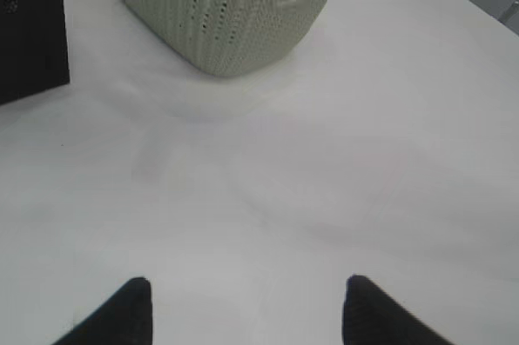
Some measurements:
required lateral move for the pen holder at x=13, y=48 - Left
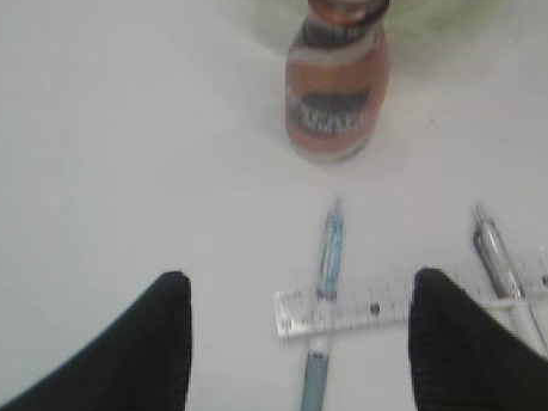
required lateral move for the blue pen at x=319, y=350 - Right
